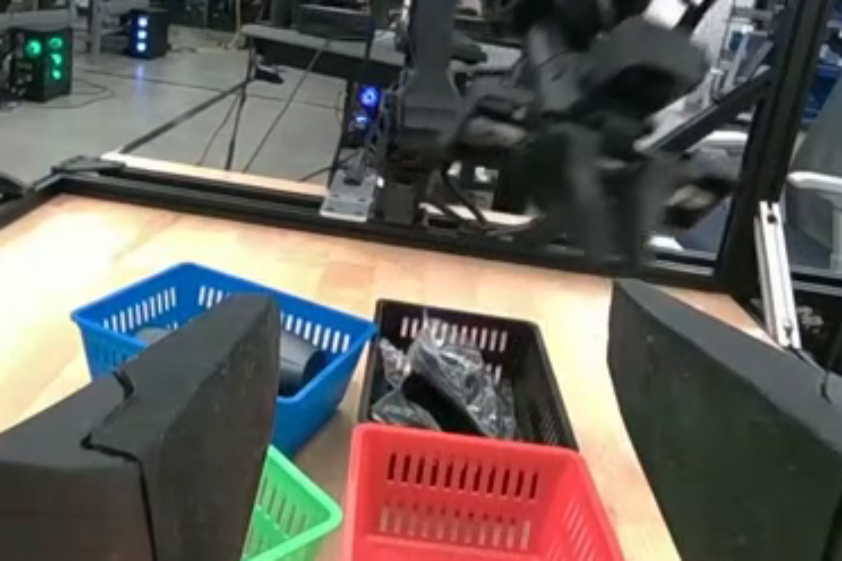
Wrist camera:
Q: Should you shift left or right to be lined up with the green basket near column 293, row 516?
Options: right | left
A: left
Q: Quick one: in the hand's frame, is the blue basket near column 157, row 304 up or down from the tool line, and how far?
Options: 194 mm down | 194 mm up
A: 194 mm down
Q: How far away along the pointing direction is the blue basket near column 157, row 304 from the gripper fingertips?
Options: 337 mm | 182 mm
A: 337 mm
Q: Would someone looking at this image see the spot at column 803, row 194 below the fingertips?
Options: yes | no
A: no
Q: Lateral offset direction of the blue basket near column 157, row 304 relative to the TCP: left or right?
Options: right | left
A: left
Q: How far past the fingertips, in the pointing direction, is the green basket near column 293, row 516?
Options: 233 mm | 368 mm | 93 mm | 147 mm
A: 147 mm
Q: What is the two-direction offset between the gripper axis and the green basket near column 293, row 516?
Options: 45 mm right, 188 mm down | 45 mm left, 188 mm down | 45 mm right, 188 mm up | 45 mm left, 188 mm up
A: 45 mm left, 188 mm down
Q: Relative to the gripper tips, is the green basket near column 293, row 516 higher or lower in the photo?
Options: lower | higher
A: lower
